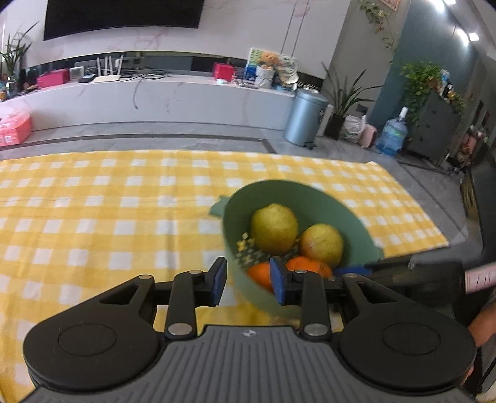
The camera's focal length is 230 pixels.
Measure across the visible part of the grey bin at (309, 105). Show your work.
Real size ≈ 21.7 cm
Edges: (290, 113), (319, 123)
Size in pixels = √((319 − 290)² + (123 − 113)²) = 31 px
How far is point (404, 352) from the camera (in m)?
0.04
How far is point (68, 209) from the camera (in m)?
0.28
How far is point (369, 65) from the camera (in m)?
1.76
